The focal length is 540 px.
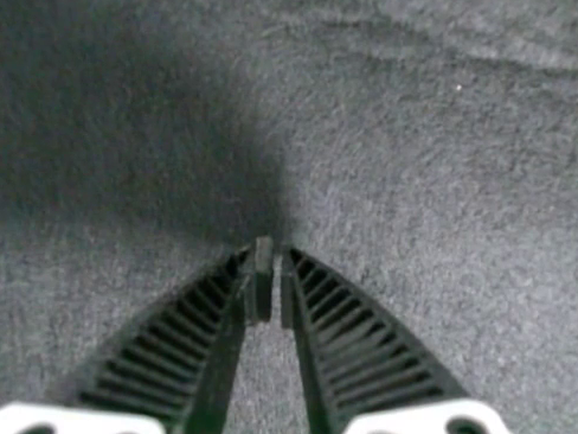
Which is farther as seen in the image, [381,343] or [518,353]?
[518,353]

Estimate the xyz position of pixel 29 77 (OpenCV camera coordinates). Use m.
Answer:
(-0.059, -0.031, 0.122)

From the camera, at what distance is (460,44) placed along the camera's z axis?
0.116 m

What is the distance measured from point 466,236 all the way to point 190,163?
0.218ft

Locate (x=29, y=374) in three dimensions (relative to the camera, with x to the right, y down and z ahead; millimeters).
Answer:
(-65, 39, 138)

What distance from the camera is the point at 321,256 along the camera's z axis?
0.421 ft

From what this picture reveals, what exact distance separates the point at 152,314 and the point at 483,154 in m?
0.079

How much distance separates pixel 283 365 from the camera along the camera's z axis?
135mm

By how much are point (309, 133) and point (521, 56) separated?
0.163 feet

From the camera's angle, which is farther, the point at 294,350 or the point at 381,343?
the point at 294,350

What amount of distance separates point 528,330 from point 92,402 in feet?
0.324

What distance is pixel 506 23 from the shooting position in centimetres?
11.5

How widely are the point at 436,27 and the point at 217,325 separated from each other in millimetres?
78

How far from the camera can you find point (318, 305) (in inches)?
4.14

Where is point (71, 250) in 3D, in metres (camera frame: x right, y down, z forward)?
(-0.052, 0.008, 0.131)

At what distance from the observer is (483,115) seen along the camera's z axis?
12.0 cm

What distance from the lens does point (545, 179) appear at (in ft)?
0.401

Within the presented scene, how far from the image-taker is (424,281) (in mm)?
129

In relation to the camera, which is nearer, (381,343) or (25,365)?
(381,343)

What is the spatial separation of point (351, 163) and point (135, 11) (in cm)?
5.9

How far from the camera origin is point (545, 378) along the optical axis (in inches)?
5.25
